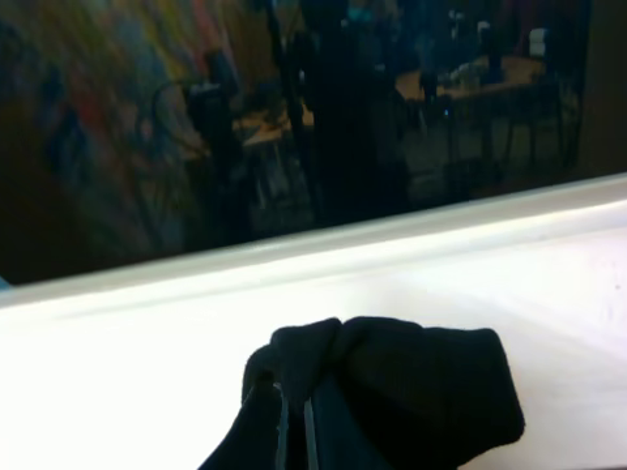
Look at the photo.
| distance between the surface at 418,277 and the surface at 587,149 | 19.7 centimeters. |
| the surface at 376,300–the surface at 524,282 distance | 14.4 centimeters. |
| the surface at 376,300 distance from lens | 43.4 centimeters. |
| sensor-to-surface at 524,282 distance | 42.0 centimeters. |
